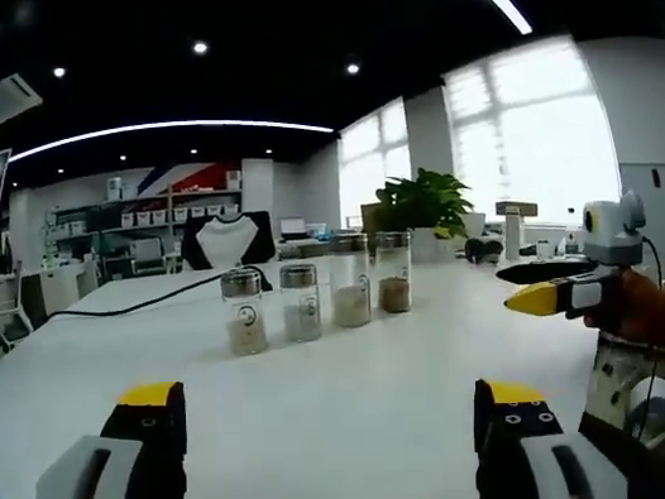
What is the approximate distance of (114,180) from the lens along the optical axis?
359.9 cm

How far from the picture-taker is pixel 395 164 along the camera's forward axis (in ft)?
10.968

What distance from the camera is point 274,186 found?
545.5 centimetres

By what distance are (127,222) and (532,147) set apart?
596.7 centimetres

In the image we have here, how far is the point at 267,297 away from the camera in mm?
522

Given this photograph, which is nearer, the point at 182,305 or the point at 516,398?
the point at 516,398

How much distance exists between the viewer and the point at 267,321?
37.6cm

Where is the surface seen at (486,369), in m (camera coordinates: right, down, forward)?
(0.142, 0.108, 0.196)

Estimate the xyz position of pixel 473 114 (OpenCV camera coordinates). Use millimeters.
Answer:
(1442, -1423, 2206)

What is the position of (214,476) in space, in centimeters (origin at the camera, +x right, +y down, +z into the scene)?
(-6.6, 12.3, 9.4)

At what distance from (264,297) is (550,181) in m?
2.367

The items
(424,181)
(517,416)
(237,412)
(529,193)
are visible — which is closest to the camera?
(517,416)

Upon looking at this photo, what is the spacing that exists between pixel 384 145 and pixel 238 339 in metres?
3.671

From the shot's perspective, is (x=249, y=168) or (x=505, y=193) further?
(x=249, y=168)

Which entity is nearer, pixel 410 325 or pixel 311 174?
pixel 410 325

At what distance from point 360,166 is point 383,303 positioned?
387.3cm

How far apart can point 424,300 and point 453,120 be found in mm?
2757

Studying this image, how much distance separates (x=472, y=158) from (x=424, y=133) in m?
0.722

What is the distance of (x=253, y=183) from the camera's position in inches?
201.60

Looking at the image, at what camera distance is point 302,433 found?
14.1 centimetres

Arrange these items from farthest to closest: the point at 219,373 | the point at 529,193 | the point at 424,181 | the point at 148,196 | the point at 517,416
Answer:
1. the point at 148,196
2. the point at 529,193
3. the point at 424,181
4. the point at 219,373
5. the point at 517,416

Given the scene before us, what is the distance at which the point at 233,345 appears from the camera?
265 millimetres

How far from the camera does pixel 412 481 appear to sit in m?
0.093
